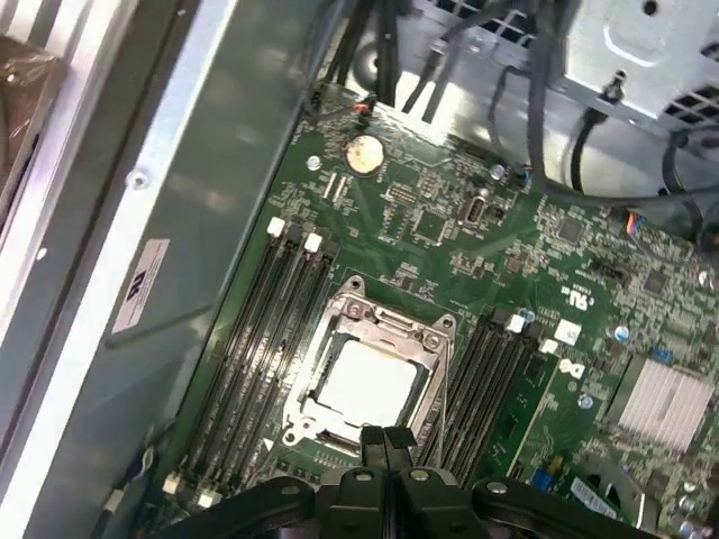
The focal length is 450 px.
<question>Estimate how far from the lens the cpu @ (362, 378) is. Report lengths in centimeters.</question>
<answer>24.4 cm</answer>
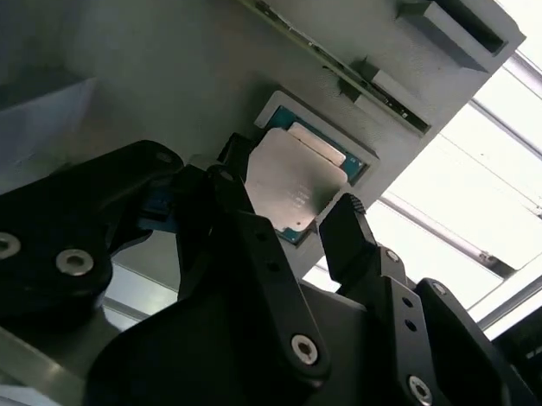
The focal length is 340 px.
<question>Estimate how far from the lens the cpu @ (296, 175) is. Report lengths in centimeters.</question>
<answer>15.3 cm</answer>
